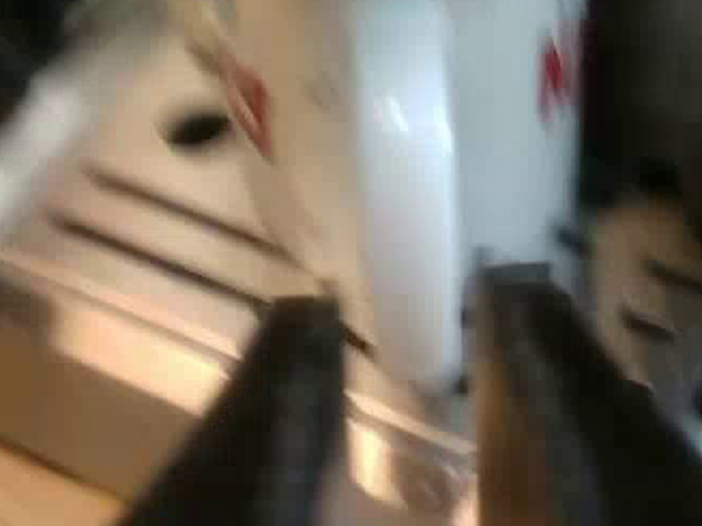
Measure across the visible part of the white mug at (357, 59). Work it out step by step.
Physical size ≈ 7.5 cm
Opposite edges: (224, 59), (578, 59)
Size in pixels = 578 - 224 = 354 px
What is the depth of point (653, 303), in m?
0.295
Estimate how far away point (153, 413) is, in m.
0.287
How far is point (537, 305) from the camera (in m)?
0.117
